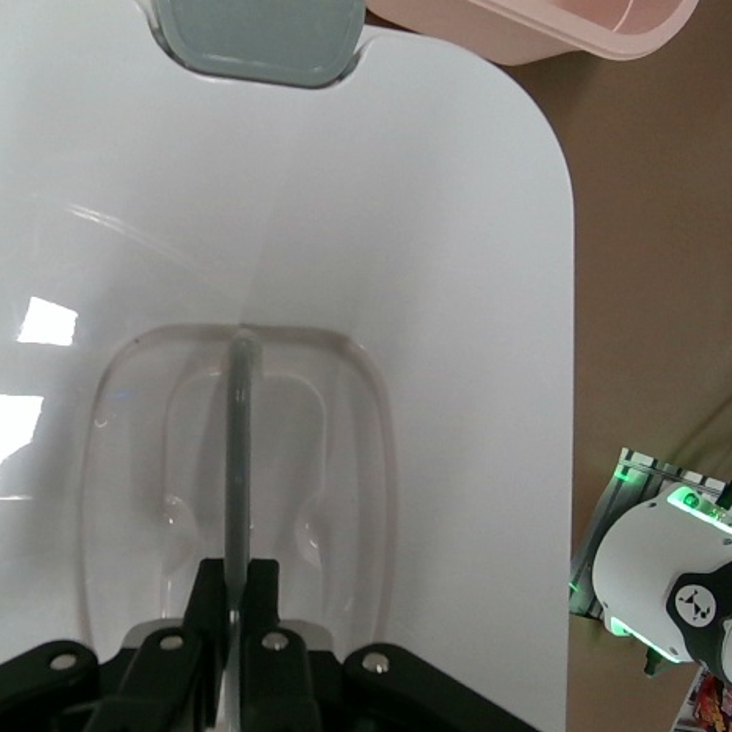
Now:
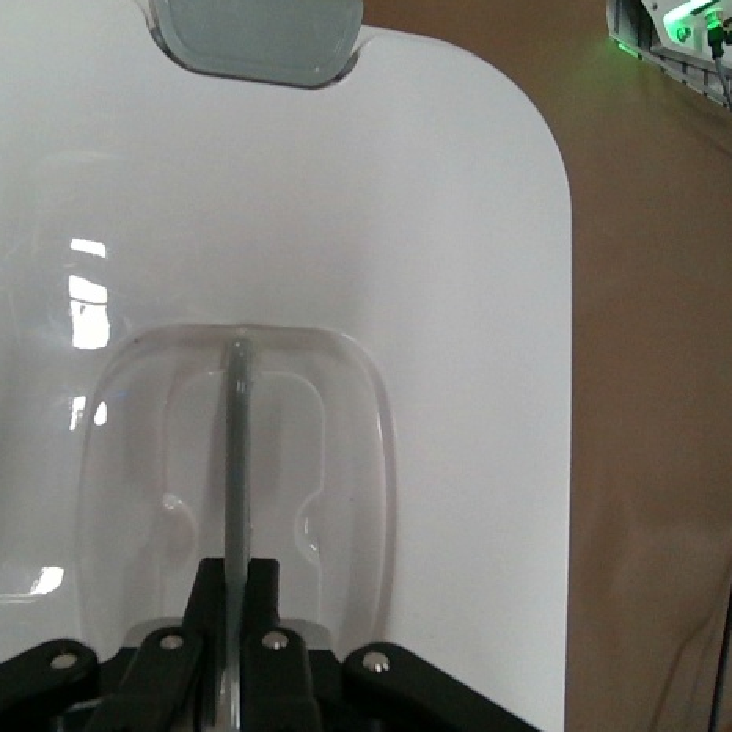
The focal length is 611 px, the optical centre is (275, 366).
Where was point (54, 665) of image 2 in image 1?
on the gripper
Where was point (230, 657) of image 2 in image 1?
on the gripper
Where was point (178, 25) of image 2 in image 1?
moved
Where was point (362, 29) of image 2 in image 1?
moved
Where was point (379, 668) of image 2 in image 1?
on the gripper
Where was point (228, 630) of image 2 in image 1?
on the gripper
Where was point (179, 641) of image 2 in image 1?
on the gripper
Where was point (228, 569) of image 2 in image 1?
on the gripper
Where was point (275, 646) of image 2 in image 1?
on the gripper
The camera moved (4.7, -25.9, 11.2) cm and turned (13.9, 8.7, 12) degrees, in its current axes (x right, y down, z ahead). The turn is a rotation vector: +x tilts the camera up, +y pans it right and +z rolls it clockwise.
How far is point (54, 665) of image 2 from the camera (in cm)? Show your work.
Same point in image 1: it moves with the camera, so can't triangulate
Depth: about 10.7 cm
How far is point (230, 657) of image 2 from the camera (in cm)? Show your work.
Same point in image 1: it moves with the camera, so can't triangulate
Depth: about 13.0 cm
